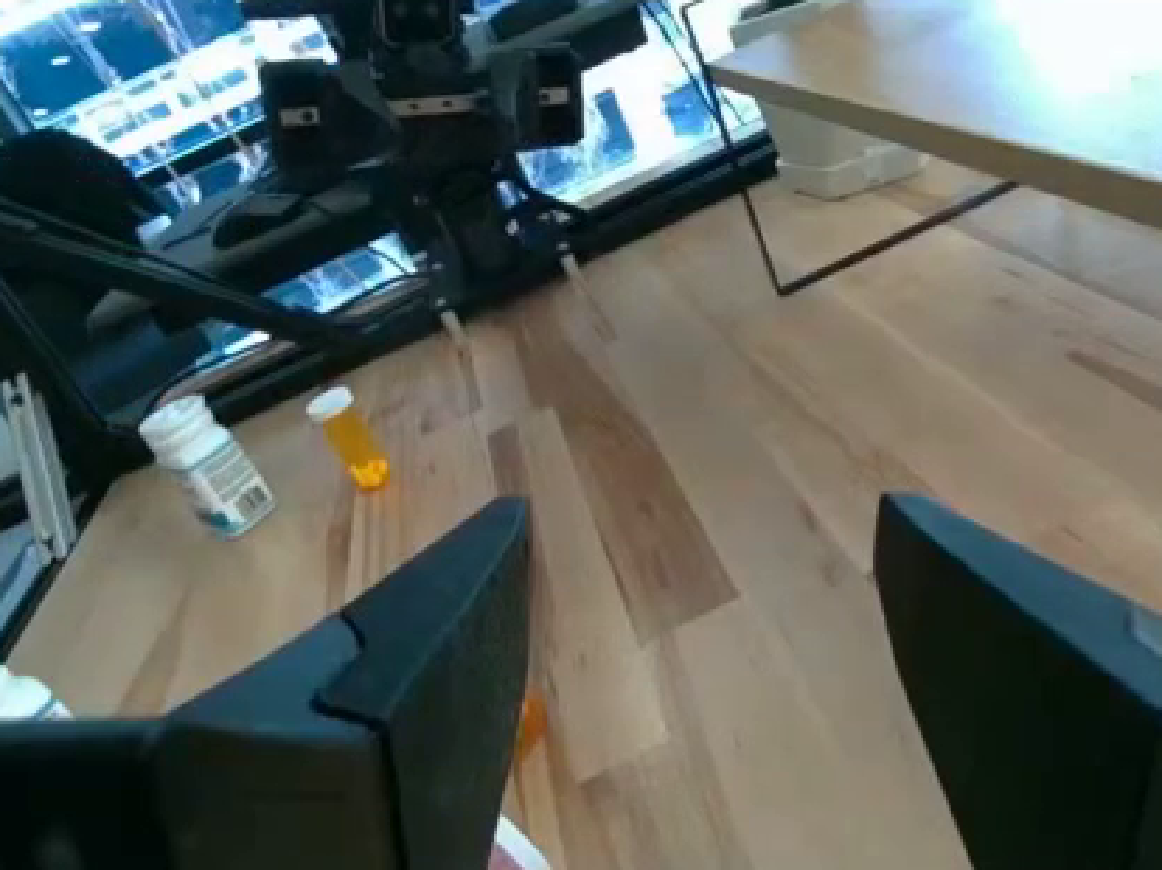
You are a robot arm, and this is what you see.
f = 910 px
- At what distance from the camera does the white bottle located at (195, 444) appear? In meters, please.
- 0.533 meters
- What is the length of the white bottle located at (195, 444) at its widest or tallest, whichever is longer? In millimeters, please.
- 90 millimeters
